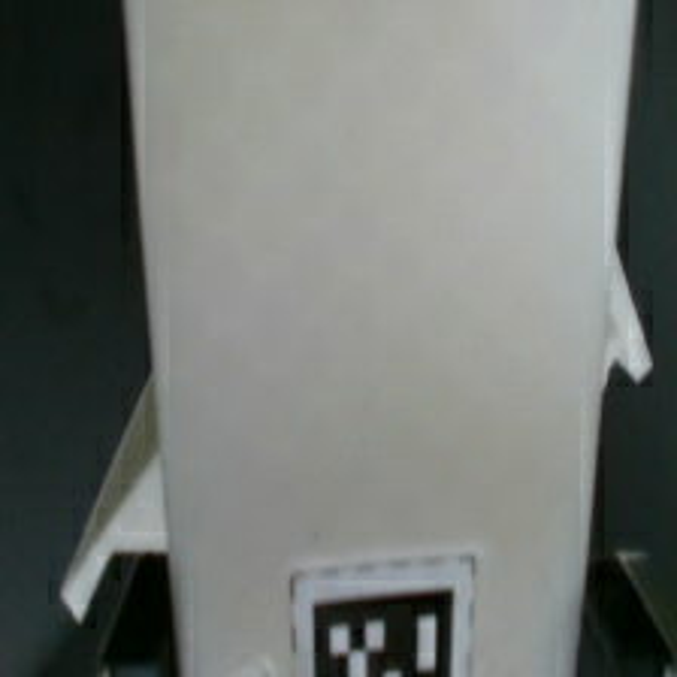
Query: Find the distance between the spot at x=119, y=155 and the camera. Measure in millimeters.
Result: Around 213 millimeters.
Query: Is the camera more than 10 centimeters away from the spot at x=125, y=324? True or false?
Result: True.
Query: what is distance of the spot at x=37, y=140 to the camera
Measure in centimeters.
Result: Around 21.1 centimeters.
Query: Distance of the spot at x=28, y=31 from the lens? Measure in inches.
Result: Around 8.0 inches.
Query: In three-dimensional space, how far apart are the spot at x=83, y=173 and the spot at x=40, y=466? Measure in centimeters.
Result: Around 8.8 centimeters.
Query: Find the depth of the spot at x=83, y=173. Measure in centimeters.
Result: Around 21.4 centimeters.
